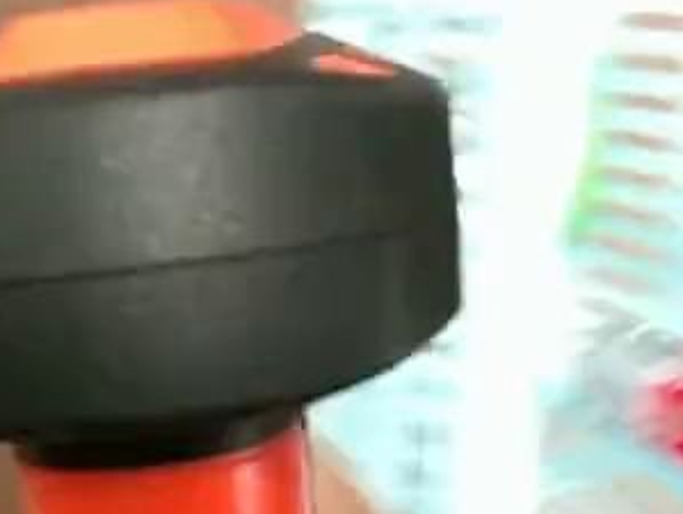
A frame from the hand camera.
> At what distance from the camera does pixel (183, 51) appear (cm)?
Depth: 9.7 cm.
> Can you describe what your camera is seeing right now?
A black, rounded object with orange parts above and below it fills the left side of the view, in front of a bright, blurry background.
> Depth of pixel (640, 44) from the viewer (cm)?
I'd estimate 45.9 cm.
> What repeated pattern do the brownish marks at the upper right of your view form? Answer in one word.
Stripes
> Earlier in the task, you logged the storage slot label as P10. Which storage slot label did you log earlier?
The storage slot label I logged was P10.
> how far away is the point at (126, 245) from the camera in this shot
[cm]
It's 7.2 cm away.
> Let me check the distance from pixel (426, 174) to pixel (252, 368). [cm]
I'd say 2.6 cm.
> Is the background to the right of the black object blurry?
Yes, it is blurry.
